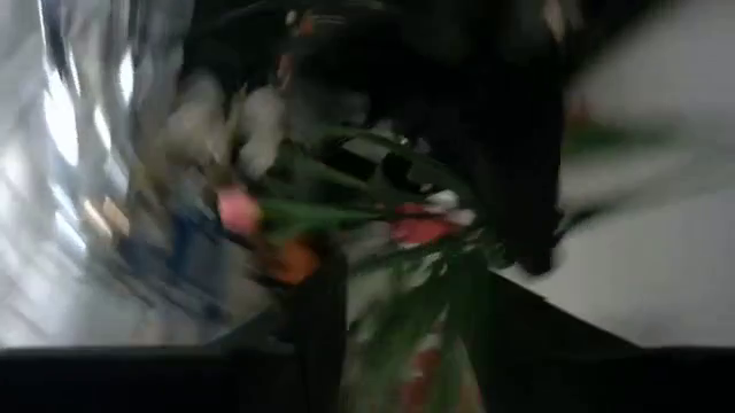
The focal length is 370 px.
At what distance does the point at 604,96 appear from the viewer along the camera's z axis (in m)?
0.42

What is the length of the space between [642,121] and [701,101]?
47mm

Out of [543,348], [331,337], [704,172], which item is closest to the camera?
[543,348]

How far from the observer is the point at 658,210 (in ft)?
1.11

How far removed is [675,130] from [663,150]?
0.070 ft

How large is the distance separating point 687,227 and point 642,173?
6.8 centimetres

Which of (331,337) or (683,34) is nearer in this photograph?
(331,337)

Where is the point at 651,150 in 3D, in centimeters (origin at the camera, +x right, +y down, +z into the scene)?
(27.5, -5.8, 35.9)

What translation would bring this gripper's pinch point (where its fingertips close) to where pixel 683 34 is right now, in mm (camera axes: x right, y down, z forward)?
(303, -193, 257)

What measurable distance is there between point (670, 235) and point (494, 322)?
34.2 centimetres

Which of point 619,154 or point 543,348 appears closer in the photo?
point 543,348

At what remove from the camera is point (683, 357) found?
0.120ft

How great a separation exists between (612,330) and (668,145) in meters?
0.18

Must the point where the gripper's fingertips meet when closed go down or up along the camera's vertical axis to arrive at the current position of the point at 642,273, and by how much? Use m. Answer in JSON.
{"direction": "down", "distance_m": 0.039}

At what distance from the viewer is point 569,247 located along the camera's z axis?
1.326ft

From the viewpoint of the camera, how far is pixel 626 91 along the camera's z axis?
400 mm

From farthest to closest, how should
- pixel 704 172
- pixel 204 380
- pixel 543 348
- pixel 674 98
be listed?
pixel 674 98 → pixel 704 172 → pixel 543 348 → pixel 204 380

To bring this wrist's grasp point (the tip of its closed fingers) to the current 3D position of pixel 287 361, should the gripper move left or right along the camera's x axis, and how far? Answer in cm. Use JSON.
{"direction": "left", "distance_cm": 2.2}

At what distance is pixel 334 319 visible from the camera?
0.271 feet

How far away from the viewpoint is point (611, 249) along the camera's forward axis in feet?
1.20

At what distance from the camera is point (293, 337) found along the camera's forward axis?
0.06 m

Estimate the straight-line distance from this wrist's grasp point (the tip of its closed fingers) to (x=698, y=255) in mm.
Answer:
325

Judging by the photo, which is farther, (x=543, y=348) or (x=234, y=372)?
(x=543, y=348)

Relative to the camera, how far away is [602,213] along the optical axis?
0.38 meters

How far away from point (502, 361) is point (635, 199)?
14.54 inches

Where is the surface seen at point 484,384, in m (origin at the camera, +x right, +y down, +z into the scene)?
(0.028, 0.043, 0.091)

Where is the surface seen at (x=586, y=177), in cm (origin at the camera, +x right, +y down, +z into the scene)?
(24.1, -3.6, 41.1)
